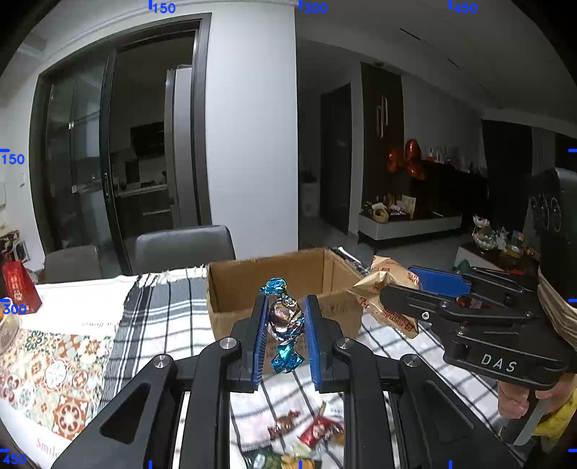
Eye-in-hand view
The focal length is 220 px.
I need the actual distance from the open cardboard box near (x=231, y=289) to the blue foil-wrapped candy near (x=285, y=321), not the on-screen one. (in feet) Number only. 1.0
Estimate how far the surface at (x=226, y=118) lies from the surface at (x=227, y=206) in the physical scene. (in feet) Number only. 1.9
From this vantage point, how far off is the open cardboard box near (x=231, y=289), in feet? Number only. 1.3
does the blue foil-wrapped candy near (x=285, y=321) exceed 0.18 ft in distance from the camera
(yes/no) Yes
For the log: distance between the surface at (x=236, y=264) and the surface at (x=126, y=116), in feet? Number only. 12.2
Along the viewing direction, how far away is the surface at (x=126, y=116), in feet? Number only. 7.7
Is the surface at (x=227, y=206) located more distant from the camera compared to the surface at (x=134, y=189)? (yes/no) No
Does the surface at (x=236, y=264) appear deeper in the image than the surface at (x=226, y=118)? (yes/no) No
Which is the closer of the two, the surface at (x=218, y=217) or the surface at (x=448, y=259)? surface at (x=218, y=217)
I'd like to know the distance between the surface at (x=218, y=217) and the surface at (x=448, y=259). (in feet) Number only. 8.4
